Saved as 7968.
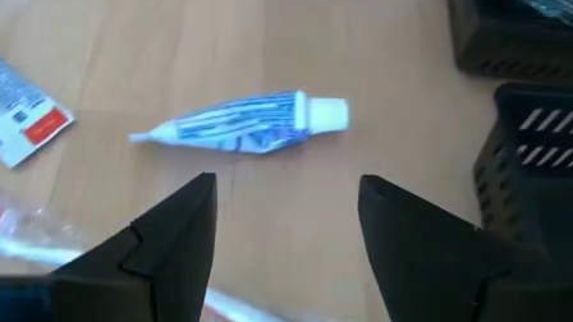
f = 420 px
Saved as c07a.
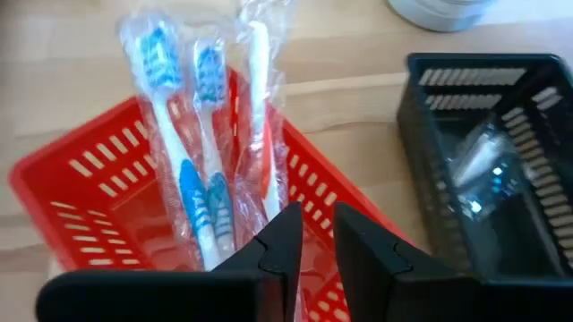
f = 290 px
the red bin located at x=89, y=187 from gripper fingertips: 126 millimeters
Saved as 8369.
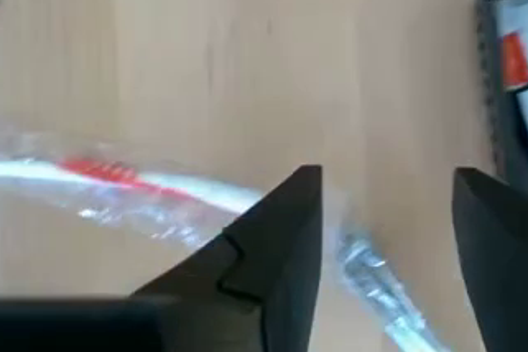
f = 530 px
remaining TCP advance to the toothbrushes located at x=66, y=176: 74 millimeters
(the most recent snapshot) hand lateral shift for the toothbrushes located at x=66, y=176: 111 millimeters to the left
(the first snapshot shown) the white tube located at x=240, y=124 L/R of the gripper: Left
